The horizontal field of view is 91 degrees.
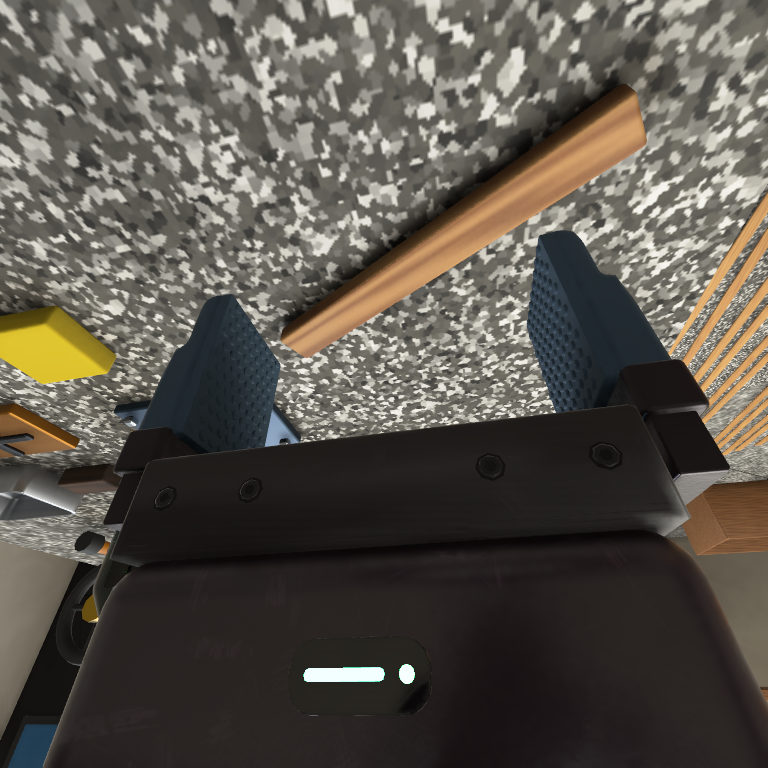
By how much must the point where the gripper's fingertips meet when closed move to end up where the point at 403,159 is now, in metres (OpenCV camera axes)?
(0.007, -0.066, 0.023)

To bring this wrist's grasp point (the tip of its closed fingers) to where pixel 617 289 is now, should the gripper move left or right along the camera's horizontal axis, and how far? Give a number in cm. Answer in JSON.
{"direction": "right", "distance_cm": 5.3}

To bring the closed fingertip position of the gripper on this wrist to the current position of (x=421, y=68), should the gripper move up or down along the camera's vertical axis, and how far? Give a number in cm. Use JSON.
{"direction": "up", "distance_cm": 8.4}

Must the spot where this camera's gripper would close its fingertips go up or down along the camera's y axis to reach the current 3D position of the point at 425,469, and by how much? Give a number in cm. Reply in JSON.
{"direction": "down", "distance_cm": 4.0}

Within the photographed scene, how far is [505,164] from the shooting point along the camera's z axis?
6.07 inches

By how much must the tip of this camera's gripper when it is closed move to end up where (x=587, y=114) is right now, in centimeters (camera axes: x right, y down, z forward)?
(7.3, -7.3, 0.7)

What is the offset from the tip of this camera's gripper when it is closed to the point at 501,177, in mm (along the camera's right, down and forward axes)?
(47, -59, 23)

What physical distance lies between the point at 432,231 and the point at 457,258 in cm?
1.8

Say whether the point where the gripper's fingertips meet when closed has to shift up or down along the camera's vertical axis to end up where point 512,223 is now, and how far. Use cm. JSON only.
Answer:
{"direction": "up", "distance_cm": 4.5}

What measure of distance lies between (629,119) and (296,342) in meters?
0.178

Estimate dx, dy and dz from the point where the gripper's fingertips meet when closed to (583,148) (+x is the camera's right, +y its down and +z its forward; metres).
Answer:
(0.073, -0.063, 0.011)

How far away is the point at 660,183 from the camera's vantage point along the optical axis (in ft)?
0.529

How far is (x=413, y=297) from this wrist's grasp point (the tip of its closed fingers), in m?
0.085

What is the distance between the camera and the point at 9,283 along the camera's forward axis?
198mm

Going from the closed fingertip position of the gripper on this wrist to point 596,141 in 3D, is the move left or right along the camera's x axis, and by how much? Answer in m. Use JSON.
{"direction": "right", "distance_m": 0.077}

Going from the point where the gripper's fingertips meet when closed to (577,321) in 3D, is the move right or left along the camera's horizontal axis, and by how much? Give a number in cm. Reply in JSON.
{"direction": "right", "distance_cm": 4.3}

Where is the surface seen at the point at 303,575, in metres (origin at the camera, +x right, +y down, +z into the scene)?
(-0.012, 0.030, 0.058)

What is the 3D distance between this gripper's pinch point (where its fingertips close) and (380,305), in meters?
0.072

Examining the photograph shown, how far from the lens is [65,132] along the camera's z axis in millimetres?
143
